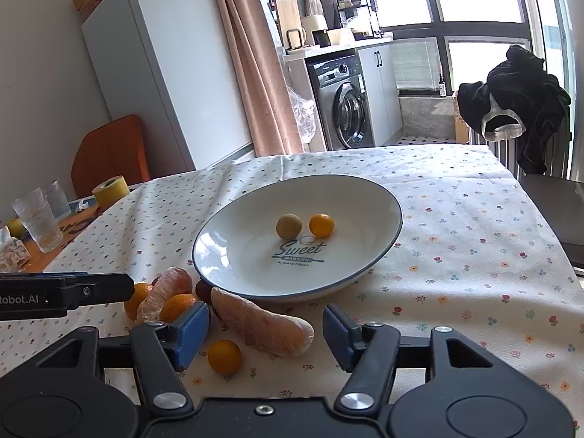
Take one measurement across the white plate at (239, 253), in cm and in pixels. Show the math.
Physical span: about 19.2 cm
Edge pixels: (196, 267), (401, 211)
Span in pixels = sqrt((401 - 196)^2 + (267 - 211)^2) = 213 px
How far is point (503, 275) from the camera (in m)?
0.211
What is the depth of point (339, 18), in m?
2.295
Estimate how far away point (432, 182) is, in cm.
36.4
